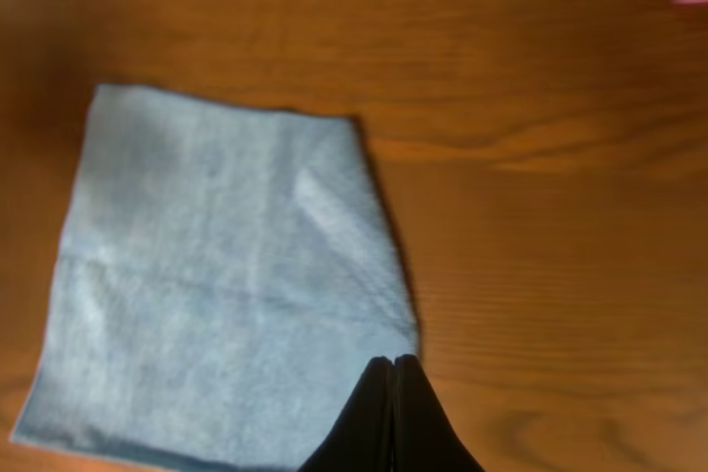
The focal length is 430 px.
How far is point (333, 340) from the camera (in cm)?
32.9
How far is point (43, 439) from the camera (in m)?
0.351
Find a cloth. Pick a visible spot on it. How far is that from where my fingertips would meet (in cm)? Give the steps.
Where the fingertips would meet: at (388, 390), depth ~ 9.5 cm
Cloth: at (228, 296), depth ~ 33.6 cm
Ahead = object depth - fingertip depth = 33.6 - 9.5 = 24.1 cm
Right of the fingertips ~ -12.7 cm
Down from the fingertips ~ 1.5 cm
Distance = sqrt(ahead**2 + right**2 + down**2) = sqrt(24.1**2 + (-12.7)**2 + 1.5**2) = 27.3 cm
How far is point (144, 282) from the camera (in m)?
0.343
